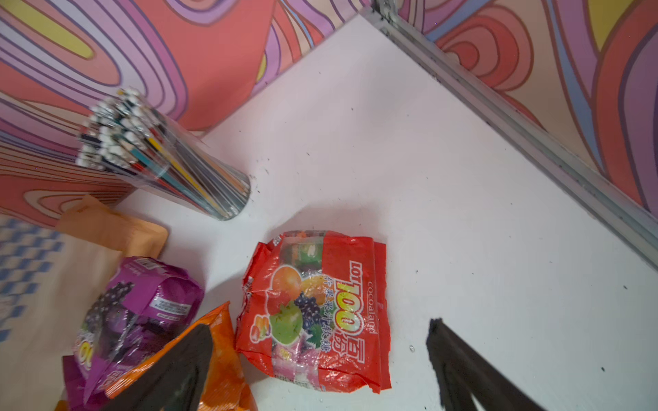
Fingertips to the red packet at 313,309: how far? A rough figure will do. About 14cm.
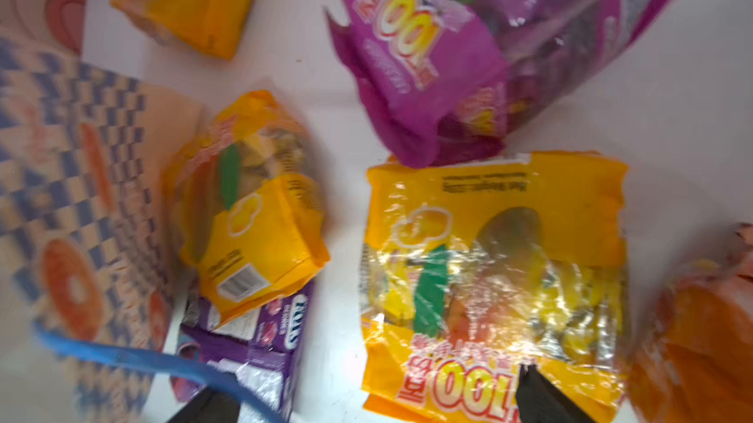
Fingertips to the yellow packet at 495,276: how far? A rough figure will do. About 10cm.
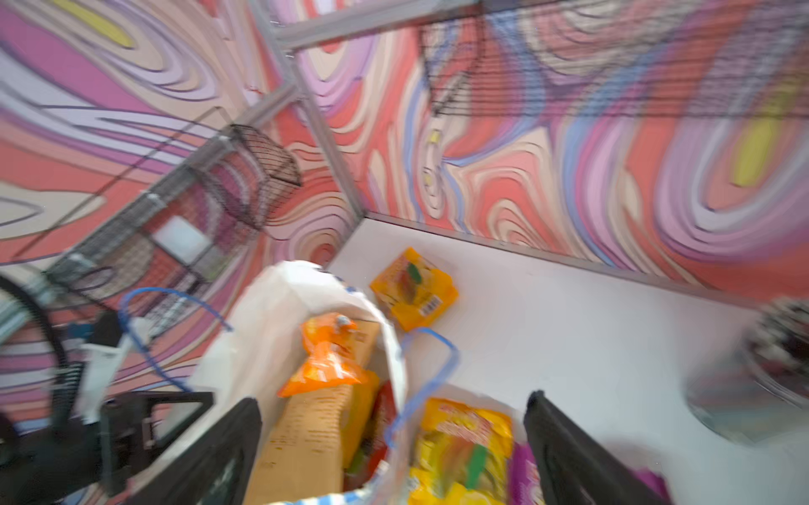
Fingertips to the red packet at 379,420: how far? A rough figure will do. About 37cm.
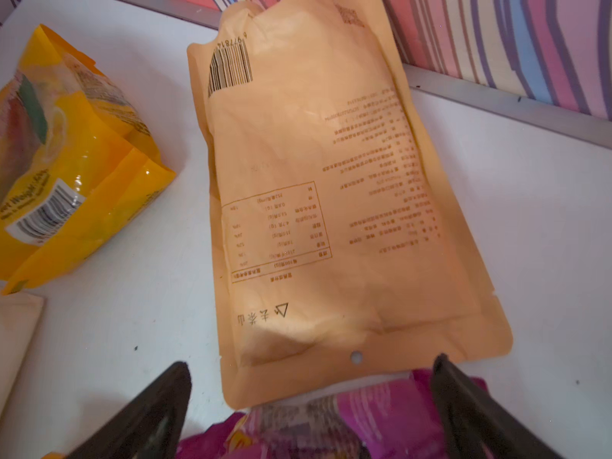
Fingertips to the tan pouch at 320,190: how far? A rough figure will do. About 11cm.
